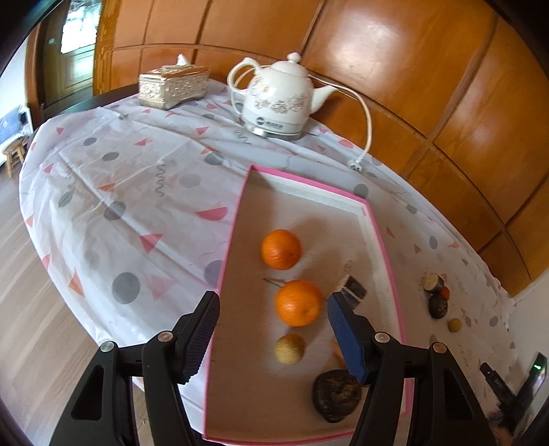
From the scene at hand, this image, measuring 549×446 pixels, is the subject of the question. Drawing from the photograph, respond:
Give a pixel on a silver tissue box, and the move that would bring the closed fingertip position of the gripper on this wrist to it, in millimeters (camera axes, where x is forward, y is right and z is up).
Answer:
(173, 85), offset (236, -238, 403)

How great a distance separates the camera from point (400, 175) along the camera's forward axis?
47.1 cm

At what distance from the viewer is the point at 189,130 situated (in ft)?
1.159

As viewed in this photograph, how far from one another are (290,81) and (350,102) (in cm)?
18.6

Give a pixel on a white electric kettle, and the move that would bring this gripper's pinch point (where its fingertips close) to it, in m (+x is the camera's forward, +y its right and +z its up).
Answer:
(280, 99), offset (0.218, 0.014, 0.308)

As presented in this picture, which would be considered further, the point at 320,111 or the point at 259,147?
the point at 320,111

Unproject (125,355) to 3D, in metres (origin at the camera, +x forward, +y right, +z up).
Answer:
(0.060, -0.059, -0.047)

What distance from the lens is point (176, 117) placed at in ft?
1.207

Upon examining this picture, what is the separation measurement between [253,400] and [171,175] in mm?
283

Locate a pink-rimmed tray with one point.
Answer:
(237, 219)

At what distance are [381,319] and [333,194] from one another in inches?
7.40

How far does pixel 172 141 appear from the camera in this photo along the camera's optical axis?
30.5 centimetres

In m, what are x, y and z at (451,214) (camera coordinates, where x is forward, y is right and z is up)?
(0.442, 0.514, 0.071)

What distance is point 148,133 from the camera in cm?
31.4

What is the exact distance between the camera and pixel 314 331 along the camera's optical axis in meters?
0.185

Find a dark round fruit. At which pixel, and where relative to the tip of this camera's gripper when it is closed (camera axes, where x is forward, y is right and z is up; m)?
(336, 395), offset (-0.004, 0.050, -0.087)

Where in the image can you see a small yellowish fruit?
[289, 348]

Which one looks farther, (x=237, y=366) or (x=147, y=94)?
(x=147, y=94)

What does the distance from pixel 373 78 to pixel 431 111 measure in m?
0.161

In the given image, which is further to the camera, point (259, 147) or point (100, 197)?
point (259, 147)

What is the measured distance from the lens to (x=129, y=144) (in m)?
0.283

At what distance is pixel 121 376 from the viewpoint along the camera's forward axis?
51 mm
